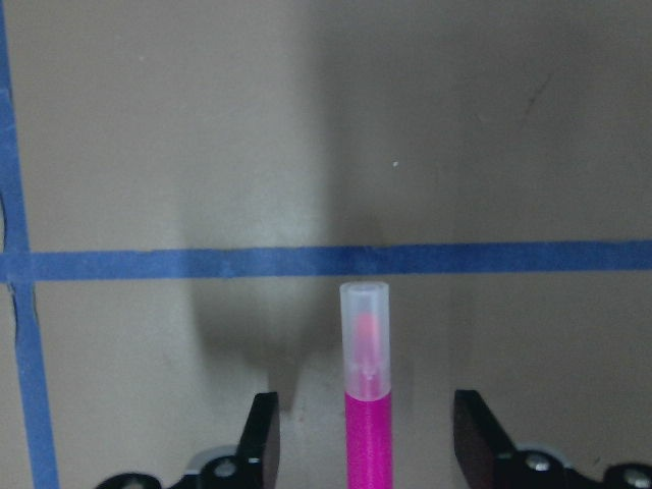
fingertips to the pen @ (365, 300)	4 centimetres
